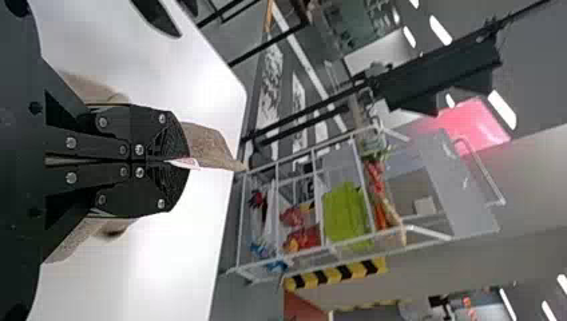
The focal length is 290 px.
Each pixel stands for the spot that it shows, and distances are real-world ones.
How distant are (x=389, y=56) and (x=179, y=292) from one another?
11.41m

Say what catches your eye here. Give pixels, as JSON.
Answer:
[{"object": "small white tag", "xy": [189, 162]}]

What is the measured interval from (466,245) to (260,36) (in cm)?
333.0

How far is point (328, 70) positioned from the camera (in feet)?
26.31

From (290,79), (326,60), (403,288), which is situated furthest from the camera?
(326,60)

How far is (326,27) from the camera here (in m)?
10.21

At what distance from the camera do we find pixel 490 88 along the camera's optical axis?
1899 mm

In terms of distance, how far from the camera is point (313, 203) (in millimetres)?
2625

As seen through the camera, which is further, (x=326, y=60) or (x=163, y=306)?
(x=326, y=60)

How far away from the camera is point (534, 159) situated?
187.6 cm

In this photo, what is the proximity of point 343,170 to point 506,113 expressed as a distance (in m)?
3.63

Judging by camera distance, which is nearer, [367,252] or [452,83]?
[367,252]

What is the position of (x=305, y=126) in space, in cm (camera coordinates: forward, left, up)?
(255.0, -15.4, 28.8)

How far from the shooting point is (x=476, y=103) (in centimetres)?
239.2

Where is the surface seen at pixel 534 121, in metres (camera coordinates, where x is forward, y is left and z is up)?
(3.593, -3.078, 0.478)

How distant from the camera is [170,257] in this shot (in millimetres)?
474

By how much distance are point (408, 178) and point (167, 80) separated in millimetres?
2086

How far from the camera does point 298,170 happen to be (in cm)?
288.8
